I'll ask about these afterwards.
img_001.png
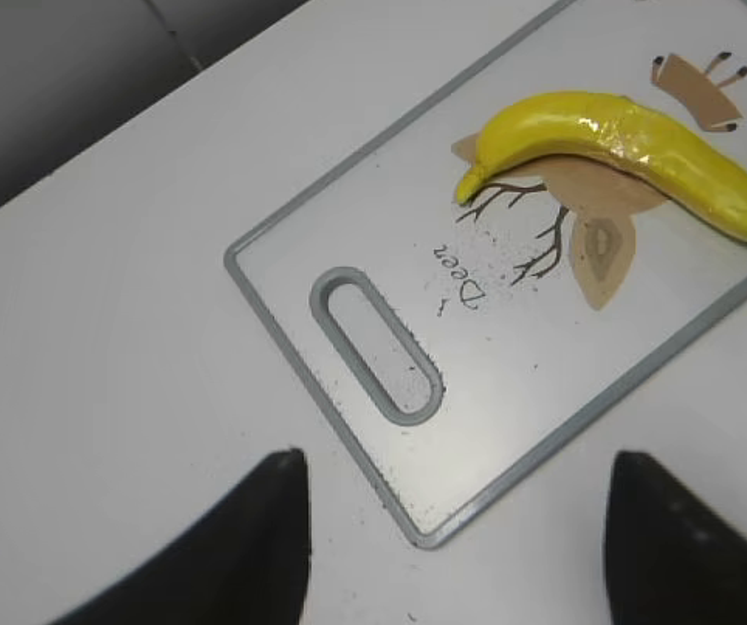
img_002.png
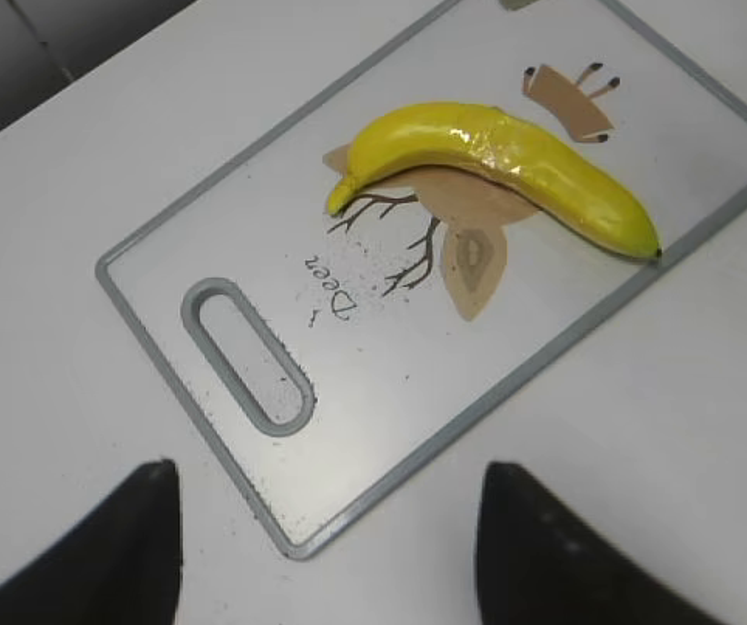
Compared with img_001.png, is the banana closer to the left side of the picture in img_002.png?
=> yes
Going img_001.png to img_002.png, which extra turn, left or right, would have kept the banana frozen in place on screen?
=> left
